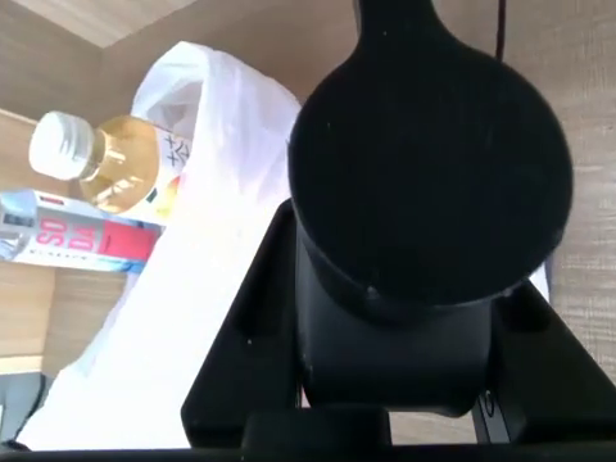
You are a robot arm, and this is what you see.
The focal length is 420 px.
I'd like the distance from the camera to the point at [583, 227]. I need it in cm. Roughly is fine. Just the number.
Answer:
22
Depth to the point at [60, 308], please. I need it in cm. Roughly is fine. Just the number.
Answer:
53
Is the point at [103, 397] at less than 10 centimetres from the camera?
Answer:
No.
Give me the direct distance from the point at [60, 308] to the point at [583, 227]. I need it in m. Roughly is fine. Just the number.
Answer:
0.56
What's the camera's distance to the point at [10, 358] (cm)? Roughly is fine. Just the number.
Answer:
56
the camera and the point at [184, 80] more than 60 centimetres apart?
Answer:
No.
